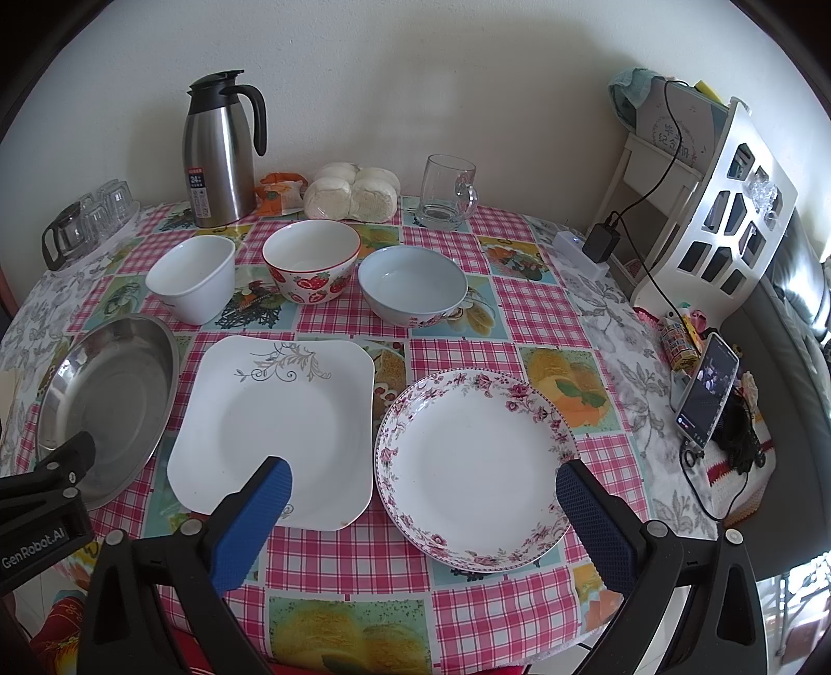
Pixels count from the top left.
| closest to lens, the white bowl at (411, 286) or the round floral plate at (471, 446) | the round floral plate |
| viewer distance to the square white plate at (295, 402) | 0.27 meters |
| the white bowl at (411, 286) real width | 0.11 meters |
